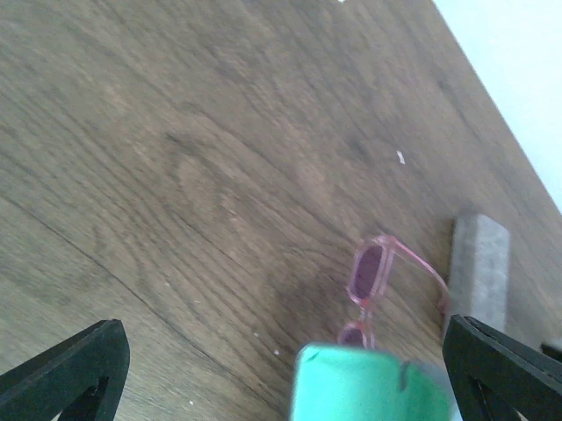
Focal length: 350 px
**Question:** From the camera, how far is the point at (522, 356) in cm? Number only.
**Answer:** 6.7

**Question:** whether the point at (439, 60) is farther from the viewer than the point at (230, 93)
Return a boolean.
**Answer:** true

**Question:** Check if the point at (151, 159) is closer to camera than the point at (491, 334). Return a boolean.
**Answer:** false

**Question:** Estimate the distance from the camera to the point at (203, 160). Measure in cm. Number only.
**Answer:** 26.2

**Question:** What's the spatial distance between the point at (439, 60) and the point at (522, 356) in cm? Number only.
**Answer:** 47.9

